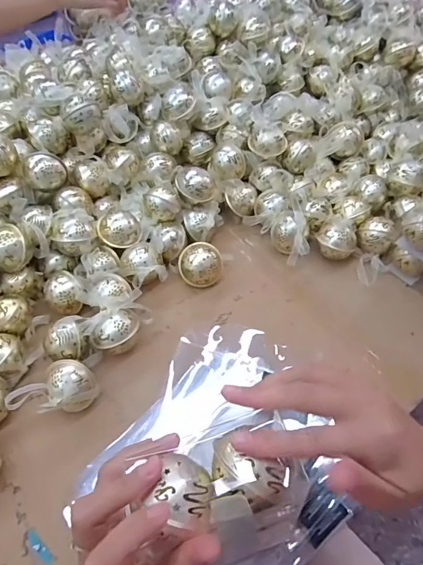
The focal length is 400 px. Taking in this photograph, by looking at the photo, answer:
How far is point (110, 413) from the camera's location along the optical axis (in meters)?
0.483

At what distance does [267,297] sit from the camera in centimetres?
55.8

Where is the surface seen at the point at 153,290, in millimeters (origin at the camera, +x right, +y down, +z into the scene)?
(-83, 11, 578)

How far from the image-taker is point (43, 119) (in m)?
0.596

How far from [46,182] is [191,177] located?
0.673ft

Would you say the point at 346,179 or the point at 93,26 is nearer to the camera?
the point at 346,179

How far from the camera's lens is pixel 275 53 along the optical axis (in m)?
0.723

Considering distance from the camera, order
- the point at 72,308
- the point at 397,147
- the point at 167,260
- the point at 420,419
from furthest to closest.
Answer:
1. the point at 420,419
2. the point at 397,147
3. the point at 167,260
4. the point at 72,308

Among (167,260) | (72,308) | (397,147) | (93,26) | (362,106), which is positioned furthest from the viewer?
(93,26)

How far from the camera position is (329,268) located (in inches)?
22.69

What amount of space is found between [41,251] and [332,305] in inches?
15.68

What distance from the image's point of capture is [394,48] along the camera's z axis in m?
0.744

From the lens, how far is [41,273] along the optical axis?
55.9cm

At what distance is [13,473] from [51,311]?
7.88 inches

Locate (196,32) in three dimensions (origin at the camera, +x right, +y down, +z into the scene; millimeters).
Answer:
(-27, -452, 730)

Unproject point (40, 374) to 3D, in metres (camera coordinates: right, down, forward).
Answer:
(-0.212, 0.114, 0.500)

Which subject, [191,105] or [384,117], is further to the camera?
[384,117]

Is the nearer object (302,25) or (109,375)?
(109,375)

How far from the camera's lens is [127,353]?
51.8cm

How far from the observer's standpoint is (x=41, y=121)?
592 mm

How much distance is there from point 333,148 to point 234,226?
0.205m

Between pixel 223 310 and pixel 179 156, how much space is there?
278 millimetres

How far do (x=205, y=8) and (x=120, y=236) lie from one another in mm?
498
